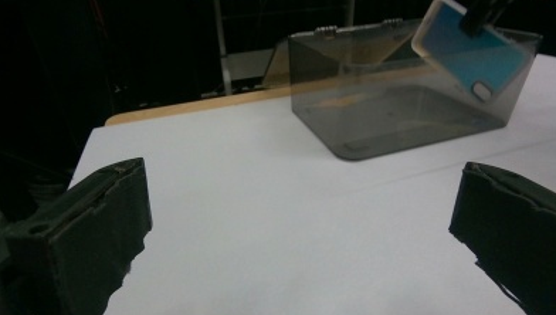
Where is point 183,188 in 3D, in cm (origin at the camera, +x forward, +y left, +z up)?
(29.3, 9.0, -2.9)

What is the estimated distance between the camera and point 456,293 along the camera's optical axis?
0.189 m

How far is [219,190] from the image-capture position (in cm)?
28.8

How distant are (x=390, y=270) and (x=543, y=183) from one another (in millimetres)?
183

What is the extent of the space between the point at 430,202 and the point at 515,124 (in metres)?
0.207

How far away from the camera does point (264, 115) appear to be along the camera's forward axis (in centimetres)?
42.6

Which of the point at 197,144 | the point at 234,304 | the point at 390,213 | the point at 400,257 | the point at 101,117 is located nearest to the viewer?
the point at 234,304

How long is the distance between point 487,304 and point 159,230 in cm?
23.1

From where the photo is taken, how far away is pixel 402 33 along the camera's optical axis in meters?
0.449

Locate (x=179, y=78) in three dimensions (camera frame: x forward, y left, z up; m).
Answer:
(1.756, 0.565, 0.450)

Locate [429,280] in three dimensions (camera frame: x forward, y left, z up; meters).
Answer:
(0.197, -0.097, -0.079)

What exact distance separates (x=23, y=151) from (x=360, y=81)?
1572 mm

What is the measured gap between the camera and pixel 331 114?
0.312 metres

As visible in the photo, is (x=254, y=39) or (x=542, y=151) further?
(x=254, y=39)

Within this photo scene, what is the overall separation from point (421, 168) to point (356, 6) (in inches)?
68.02

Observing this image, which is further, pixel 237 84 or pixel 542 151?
pixel 237 84

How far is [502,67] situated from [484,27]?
69 mm

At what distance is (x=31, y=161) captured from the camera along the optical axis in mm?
1221

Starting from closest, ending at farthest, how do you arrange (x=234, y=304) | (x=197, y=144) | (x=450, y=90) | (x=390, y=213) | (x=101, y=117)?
(x=234, y=304)
(x=390, y=213)
(x=450, y=90)
(x=197, y=144)
(x=101, y=117)

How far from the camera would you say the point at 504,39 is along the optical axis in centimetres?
34.5

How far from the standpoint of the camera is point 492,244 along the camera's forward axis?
8.2cm

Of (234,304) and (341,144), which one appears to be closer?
(234,304)

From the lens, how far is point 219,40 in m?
1.643
